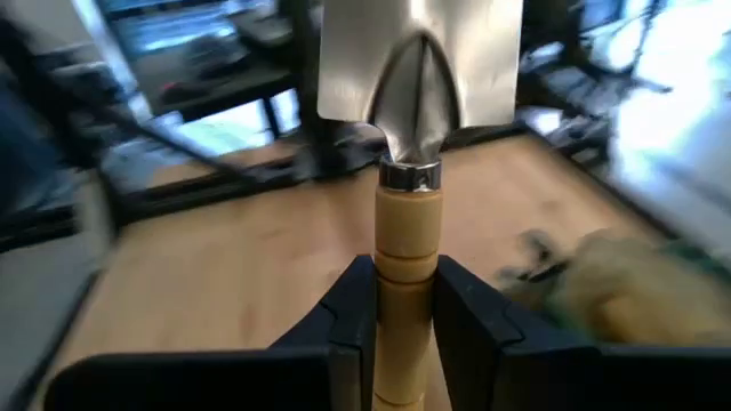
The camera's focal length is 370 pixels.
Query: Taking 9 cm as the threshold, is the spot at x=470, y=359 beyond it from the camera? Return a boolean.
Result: false
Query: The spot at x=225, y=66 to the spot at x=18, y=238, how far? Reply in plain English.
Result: Roughly 60.2 cm.
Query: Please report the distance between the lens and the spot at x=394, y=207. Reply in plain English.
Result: I'd estimate 8.7 cm.
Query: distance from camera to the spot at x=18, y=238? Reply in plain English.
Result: The spot at x=18, y=238 sits about 61.3 cm away.
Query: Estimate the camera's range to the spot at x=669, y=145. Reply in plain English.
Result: Looks like 200.5 cm.
